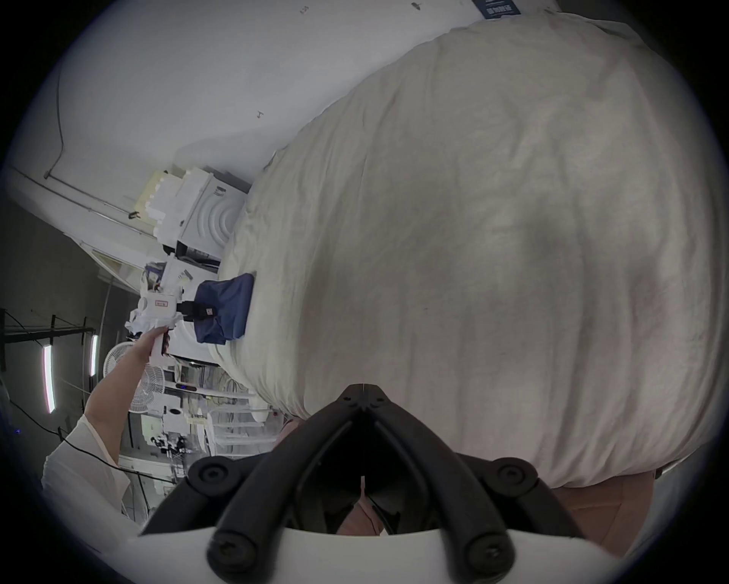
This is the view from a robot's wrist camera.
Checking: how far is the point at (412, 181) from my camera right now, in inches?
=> approx. 9.9 inches
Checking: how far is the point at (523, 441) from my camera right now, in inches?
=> approx. 4.4 inches
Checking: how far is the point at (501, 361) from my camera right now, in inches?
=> approx. 5.6 inches
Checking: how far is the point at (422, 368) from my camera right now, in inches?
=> approx. 7.3 inches
